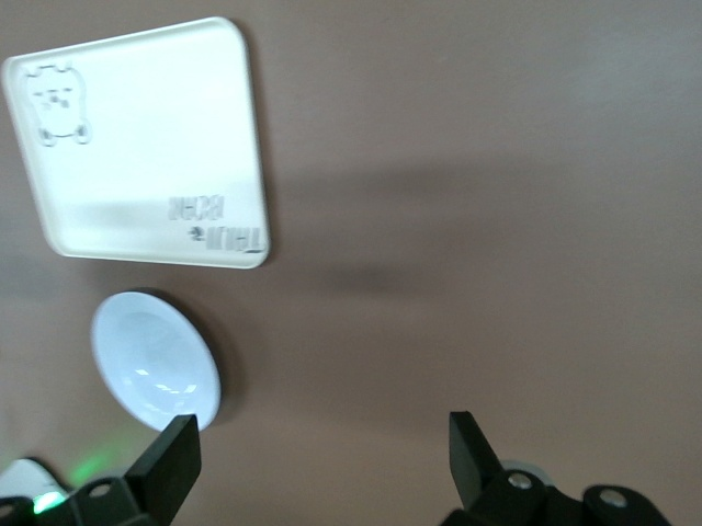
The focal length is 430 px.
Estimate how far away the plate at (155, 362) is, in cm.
59.1
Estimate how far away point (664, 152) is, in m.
0.327
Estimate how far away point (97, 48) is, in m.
0.494
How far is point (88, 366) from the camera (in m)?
0.700
